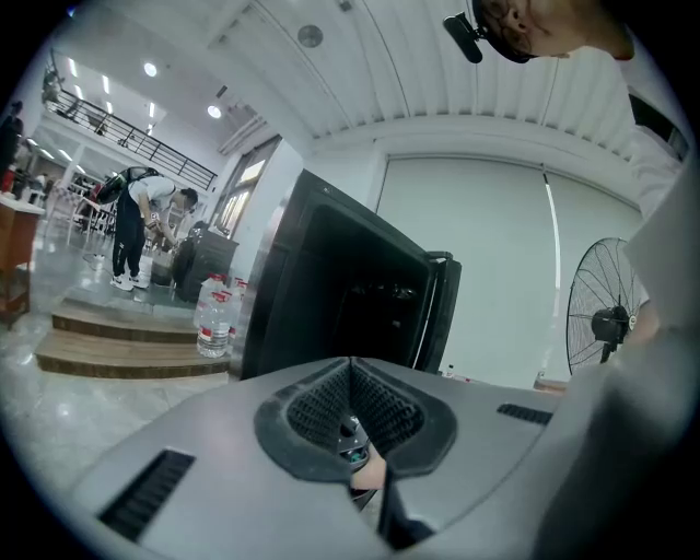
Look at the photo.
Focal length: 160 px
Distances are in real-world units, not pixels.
Euclidean point (426, 203)–point (432, 364)	1.68m
measured distance point (494, 257) to point (440, 326)	1.35m
closer to camera (point (426, 203) vs point (494, 257))	point (494, 257)
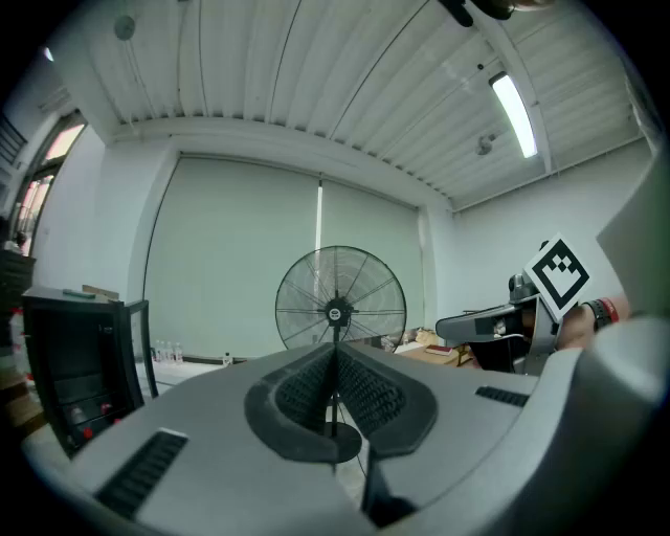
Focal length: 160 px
Euclidean point (251, 347)–point (244, 136)	2.38m
measured distance point (417, 246) to point (430, 252)	0.28m
closer to camera (point (437, 225) vs point (244, 136))	point (244, 136)
